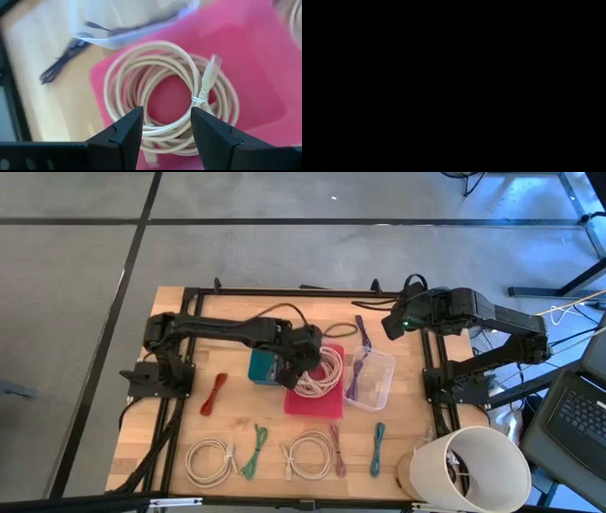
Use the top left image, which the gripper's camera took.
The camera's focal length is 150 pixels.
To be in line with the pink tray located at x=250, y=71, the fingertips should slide 0.14 m right.
